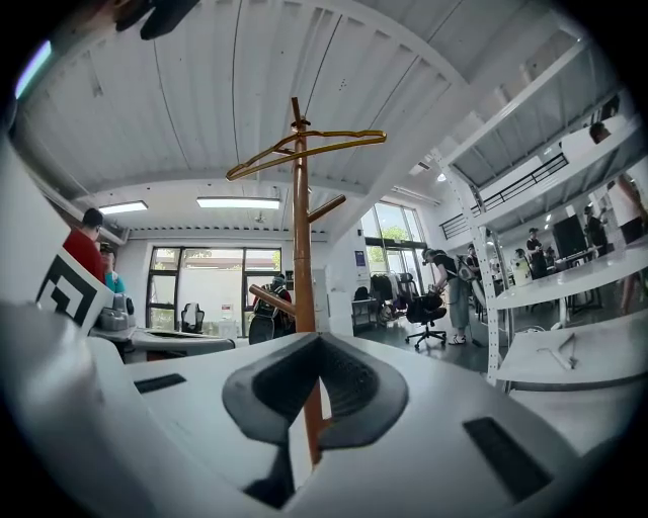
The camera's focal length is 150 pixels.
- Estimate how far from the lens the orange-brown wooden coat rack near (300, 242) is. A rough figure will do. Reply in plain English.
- It's about 0.3 meters away.
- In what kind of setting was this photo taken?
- The photo was taken inside a large white room that appears to be a workshop or an office.
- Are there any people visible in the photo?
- Yes, several people are visible in the photo.
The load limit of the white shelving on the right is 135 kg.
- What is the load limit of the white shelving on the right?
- The load limit of the white shelving on the right is 135 kg.
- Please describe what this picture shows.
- The picture is a wide-angle view of a bright indoor workspace, with a brown wooden stand holding a hanger in the centre, pale gripper parts in the foreground, and several people, chairs and shelves in the background.
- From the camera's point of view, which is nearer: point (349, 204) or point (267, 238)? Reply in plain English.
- The nearer one is point (349, 204).
